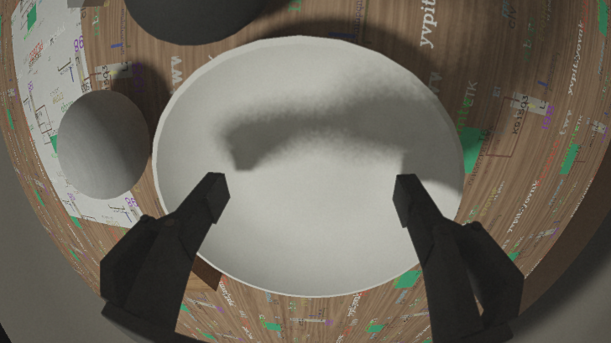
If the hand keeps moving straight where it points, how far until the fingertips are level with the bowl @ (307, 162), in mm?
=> About 21 mm.
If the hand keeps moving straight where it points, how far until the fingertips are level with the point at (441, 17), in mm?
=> About 24 mm.
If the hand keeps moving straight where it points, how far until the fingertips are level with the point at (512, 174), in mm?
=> About 28 mm.
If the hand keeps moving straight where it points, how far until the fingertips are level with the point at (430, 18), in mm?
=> About 24 mm.
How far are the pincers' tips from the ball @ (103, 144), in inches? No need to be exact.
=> approx 4 in
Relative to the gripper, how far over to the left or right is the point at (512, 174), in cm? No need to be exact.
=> 16 cm right, more or less.
